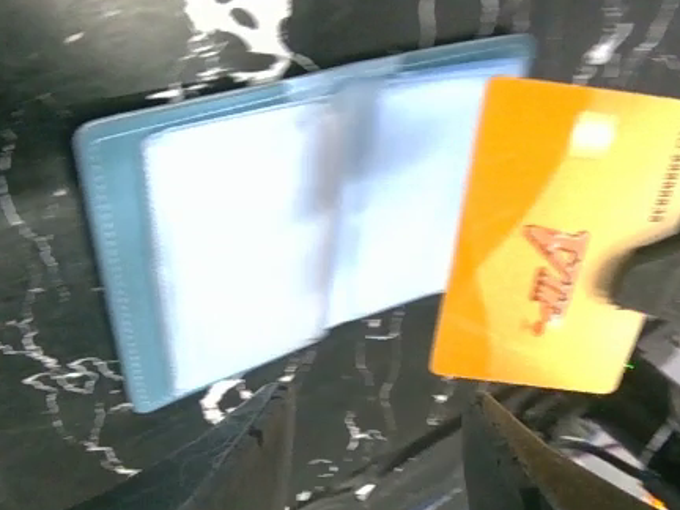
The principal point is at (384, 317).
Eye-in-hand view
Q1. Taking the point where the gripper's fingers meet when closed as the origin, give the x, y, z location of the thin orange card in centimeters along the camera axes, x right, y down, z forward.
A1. (5.1, -5.6, 0.8)

